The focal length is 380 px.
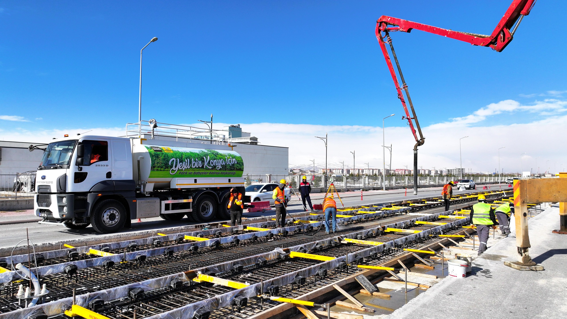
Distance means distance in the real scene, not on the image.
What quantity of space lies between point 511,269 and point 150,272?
22.8 feet

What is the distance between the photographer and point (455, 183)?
53.5m

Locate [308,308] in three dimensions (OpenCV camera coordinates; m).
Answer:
(0.37, 2.19, 5.62)

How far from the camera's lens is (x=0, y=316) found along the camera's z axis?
4344mm

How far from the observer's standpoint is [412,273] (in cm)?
774

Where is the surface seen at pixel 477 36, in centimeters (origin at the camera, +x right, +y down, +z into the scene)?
(771, -489, 1523)

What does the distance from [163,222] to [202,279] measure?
411 inches

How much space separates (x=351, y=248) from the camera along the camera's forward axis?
9883 millimetres

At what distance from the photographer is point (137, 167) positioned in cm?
1386

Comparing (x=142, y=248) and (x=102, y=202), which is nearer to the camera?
(x=142, y=248)

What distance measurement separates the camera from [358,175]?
232 feet

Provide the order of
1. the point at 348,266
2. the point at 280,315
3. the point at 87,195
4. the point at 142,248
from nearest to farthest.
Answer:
the point at 280,315 < the point at 348,266 < the point at 142,248 < the point at 87,195

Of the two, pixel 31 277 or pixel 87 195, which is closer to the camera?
pixel 31 277

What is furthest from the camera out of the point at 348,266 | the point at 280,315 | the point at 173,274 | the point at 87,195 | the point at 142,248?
the point at 87,195

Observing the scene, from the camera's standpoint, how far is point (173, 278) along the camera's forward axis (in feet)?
20.5

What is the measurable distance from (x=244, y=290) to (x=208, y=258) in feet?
11.5

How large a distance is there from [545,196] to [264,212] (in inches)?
580

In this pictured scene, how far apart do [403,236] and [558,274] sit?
5392 millimetres

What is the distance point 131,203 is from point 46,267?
250 inches

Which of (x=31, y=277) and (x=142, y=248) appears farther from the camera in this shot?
(x=142, y=248)

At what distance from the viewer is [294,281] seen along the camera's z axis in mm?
6426

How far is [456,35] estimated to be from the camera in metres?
16.3

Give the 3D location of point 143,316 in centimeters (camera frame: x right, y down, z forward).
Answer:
(-193, 216, 527)
